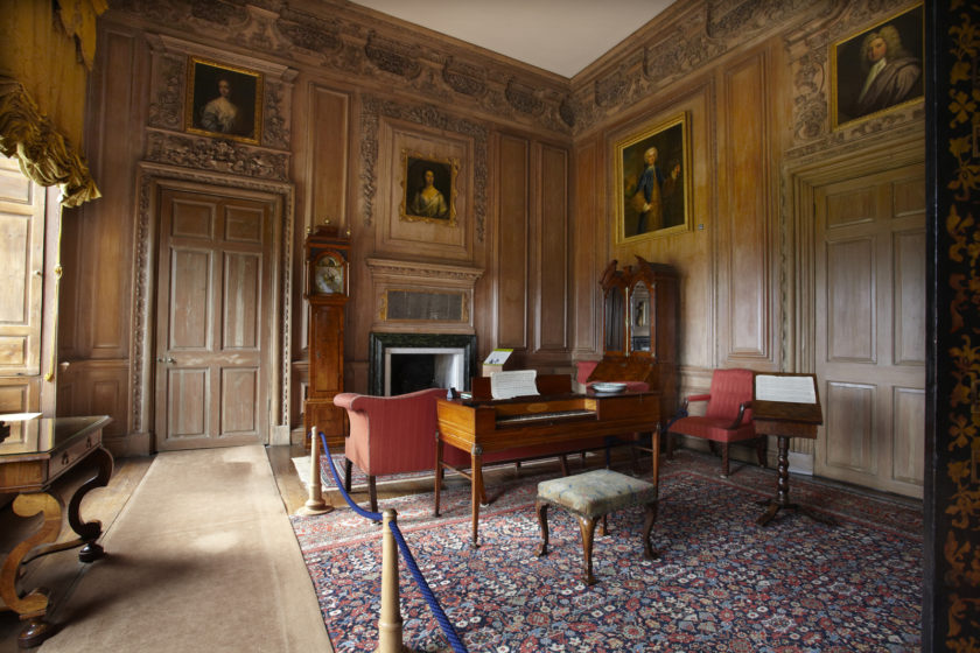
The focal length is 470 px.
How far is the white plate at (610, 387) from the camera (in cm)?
365.5
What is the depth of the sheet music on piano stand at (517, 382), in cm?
341.4
